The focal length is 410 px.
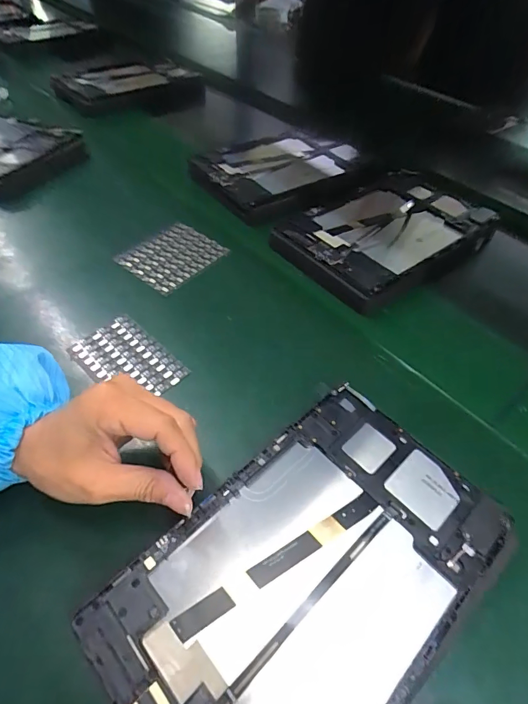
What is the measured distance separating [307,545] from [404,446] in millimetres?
100

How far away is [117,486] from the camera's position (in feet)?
0.749

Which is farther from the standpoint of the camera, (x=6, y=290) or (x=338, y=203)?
(x=6, y=290)

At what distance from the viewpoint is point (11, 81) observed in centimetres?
79.2

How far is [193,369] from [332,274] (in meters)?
0.172

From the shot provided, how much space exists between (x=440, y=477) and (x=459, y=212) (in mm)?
365

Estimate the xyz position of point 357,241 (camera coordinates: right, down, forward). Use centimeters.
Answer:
(10.1, -12.0, 43.9)

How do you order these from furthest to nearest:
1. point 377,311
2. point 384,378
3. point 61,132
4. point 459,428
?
point 61,132 → point 377,311 → point 384,378 → point 459,428

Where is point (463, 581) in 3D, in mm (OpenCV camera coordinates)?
(118, 136, 239)

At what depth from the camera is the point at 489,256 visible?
48.5 centimetres

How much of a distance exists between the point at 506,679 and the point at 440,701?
40 millimetres

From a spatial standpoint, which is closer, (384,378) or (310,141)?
(384,378)

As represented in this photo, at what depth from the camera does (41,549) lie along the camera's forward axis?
265 mm

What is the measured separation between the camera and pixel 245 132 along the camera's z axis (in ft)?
2.615

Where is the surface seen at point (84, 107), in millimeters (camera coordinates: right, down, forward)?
(-326, -446, 738)

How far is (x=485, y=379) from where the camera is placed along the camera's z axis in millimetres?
358

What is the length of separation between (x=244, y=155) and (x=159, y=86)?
371 millimetres

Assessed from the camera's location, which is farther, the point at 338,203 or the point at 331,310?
the point at 338,203

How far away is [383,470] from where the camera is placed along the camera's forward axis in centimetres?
28.4

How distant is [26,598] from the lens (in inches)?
9.70

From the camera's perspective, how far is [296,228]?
0.464m

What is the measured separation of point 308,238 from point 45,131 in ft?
1.416

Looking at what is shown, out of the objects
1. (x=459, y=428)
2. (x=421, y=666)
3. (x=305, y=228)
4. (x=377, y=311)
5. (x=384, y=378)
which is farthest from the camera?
(x=305, y=228)
